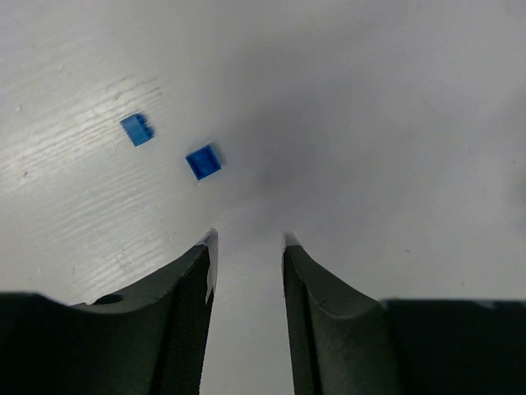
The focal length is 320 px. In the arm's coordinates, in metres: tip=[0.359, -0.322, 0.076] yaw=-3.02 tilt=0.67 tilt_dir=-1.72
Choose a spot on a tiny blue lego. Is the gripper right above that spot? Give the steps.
Tiny blue lego: at (203, 162)
Where the gripper would land: (233, 203)
Gap right in the picture ≈ -0.019 m
Gap up in the picture ≈ 0.027 m
Picture right, in the arm's axes = (cos(yaw), sin(yaw)) = (cos(-3.02), sin(-3.02)) = (-0.993, -0.121)
Picture up, in the arm's axes = (-sin(yaw), cos(yaw)) = (0.121, -0.993)
Move = gap right * picture right + gap up * picture up = -0.019 * (-0.993, -0.121) + 0.027 * (0.121, -0.993) = (0.022, -0.025) m
Goal = tip + move = (0.359, -0.322) + (0.022, -0.025) = (0.381, -0.347) m
Distance to move = sqrt(0.022^2 + (-0.025)^2) = 0.033 m
Lined up (within 0.02 m)? 0.033 >= 0.02, so no
